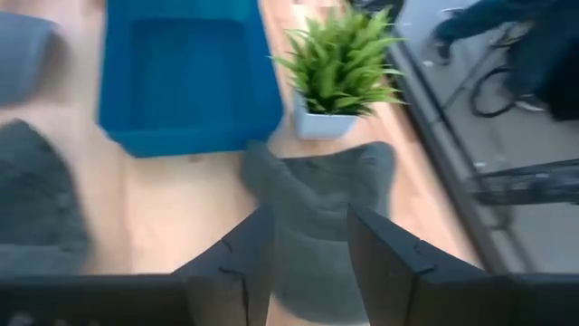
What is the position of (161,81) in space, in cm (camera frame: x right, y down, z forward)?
(-16.7, -10.9, 38.3)

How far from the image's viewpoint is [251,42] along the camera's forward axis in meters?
0.42

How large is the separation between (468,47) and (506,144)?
30.41 inches

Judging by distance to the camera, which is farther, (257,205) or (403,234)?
(257,205)

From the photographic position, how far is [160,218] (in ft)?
1.00

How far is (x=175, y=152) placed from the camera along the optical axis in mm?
329

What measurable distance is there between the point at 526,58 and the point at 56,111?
2.38 meters

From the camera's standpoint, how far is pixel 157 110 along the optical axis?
36.3 centimetres

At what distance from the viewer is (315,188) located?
0.35 m

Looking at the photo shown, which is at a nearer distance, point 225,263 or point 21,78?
point 225,263

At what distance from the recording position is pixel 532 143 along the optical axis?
1742mm

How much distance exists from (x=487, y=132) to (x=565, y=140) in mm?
572

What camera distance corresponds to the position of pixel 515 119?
5.914 feet

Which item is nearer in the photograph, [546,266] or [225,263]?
[225,263]

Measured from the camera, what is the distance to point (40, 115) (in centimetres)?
33.0

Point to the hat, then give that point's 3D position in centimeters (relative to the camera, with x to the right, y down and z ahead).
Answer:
(316, 196), at (2.6, 3.1, 29.1)

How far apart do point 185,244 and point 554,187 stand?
4.196 ft

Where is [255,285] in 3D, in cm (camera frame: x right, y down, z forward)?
(-0.8, 2.7, 6.6)
